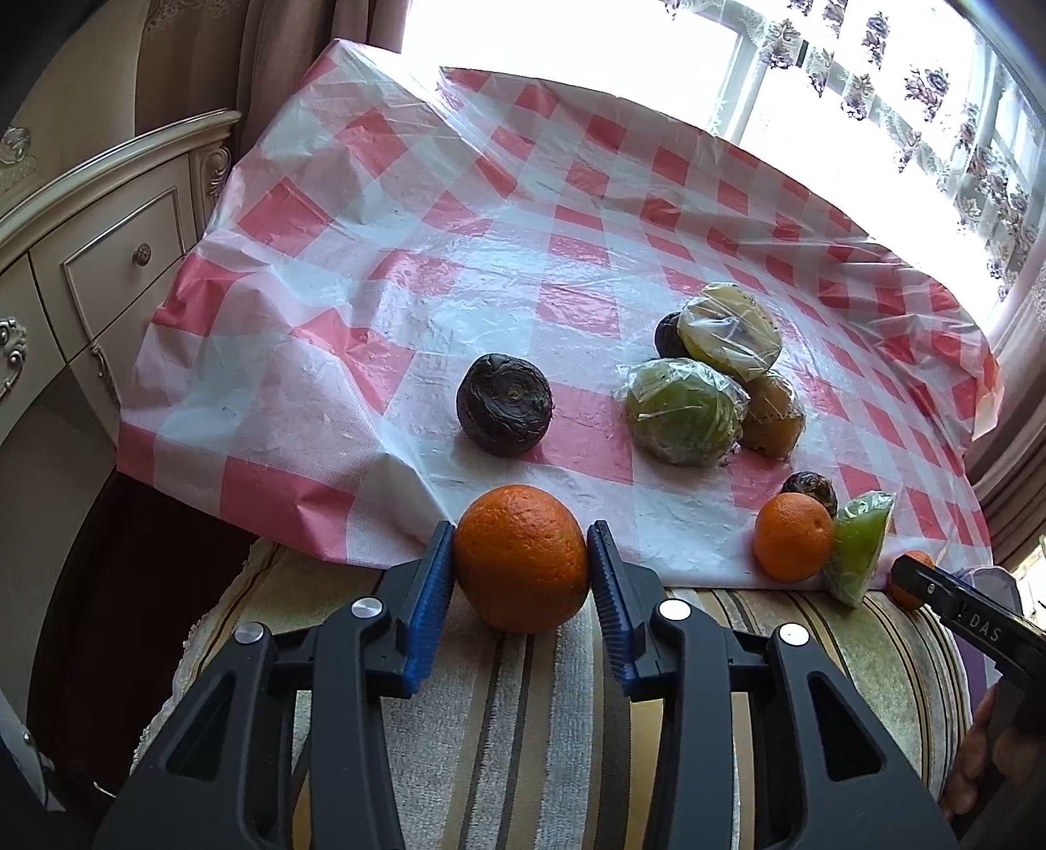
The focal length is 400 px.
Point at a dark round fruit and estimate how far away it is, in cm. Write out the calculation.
Position in the image: (503, 393)
Opposite edges: (461, 383), (548, 427)
Size in pixels = sqrt((548 - 461)^2 + (427 - 383)^2) = 97 px
Real size: about 3.9 cm
Distance = focal length * real size / size in pixels = 400 * 3.9 / 97 = 16.1 cm
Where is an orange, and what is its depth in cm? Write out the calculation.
Position in the image: (521, 561)
Opposite edges: (456, 566), (586, 551)
Size in pixels = sqrt((586 - 456)^2 + (566 - 551)^2) = 131 px
Real size: about 3.6 cm
Distance = focal length * real size / size in pixels = 400 * 3.6 / 131 = 11.0 cm
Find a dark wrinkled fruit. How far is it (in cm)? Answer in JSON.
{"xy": [666, 337], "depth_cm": 22.4}
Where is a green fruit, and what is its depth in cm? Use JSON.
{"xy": [684, 411], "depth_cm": 17.2}
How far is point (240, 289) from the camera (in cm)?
15.2
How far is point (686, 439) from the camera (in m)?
0.17
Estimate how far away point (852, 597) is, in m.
0.13
